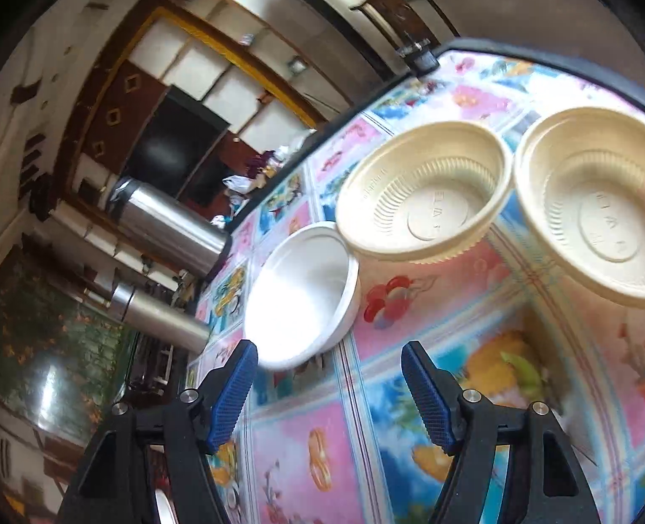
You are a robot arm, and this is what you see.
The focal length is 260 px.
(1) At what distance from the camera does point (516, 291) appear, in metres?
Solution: It's about 0.127 metres away.
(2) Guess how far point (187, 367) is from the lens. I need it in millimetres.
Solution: I'd estimate 422 millimetres.
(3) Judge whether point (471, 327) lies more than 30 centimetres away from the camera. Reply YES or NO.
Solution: NO
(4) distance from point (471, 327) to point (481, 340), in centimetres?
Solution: roughly 1.1 centimetres
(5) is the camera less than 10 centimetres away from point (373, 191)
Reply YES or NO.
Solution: NO
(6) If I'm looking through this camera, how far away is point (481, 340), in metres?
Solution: About 0.130 metres.
